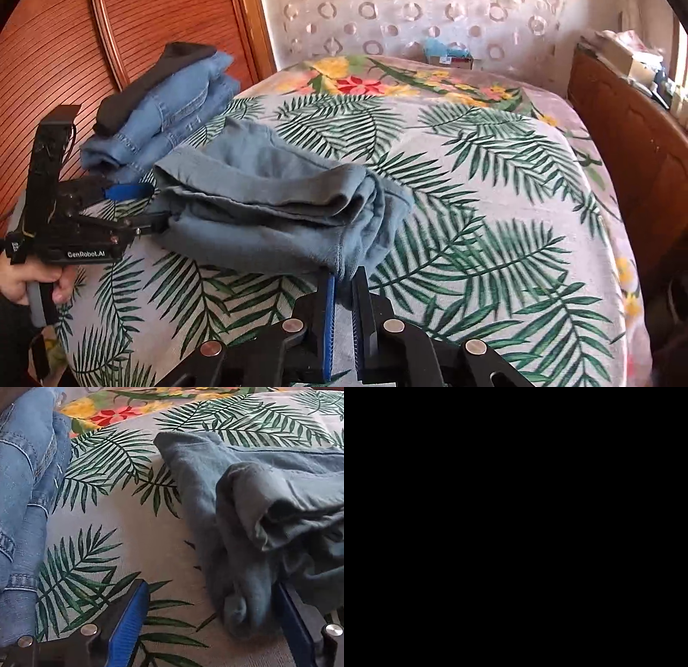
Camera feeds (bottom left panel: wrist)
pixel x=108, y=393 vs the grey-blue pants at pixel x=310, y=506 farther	Pixel x=108, y=393
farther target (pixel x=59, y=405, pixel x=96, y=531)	Pixel x=59, y=405
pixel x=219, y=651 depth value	11.1 cm
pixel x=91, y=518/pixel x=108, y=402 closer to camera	Pixel x=91, y=518
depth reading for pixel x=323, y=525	9.5 cm
